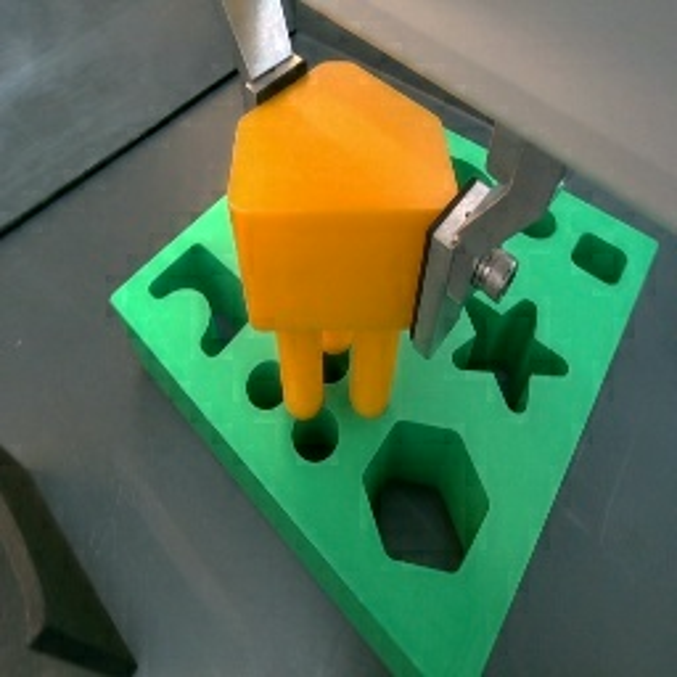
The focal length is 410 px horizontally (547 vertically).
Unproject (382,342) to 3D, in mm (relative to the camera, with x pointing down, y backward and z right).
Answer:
(1, -153, 19)

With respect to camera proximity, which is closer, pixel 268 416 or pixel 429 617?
pixel 429 617

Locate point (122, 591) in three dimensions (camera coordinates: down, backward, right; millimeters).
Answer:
(96, -206, -105)

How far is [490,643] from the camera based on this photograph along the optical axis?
148mm

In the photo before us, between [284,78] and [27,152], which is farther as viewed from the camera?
[27,152]

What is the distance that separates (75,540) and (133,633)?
0.175ft

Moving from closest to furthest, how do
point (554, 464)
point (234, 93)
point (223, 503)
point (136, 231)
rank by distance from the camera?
point (554, 464) → point (223, 503) → point (136, 231) → point (234, 93)

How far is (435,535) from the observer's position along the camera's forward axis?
21.4 cm

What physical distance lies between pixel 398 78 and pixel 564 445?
1.147ft

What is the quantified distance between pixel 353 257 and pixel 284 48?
0.061 m

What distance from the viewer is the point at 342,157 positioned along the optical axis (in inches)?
4.62

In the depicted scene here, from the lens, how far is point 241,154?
121 millimetres

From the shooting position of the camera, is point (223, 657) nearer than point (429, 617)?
No

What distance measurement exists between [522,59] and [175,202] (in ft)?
1.081

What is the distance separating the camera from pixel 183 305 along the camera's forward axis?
0.748 feet

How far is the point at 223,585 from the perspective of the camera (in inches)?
8.11

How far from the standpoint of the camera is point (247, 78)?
131 mm

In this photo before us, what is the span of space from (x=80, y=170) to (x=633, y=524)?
44.8 cm

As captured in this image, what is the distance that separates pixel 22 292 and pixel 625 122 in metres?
0.368

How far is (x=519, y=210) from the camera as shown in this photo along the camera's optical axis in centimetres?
9.4

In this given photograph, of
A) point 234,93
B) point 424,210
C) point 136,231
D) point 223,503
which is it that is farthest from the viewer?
point 234,93

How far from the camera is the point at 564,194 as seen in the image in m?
0.262

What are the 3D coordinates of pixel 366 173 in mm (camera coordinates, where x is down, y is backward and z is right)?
(-34, -114, 10)
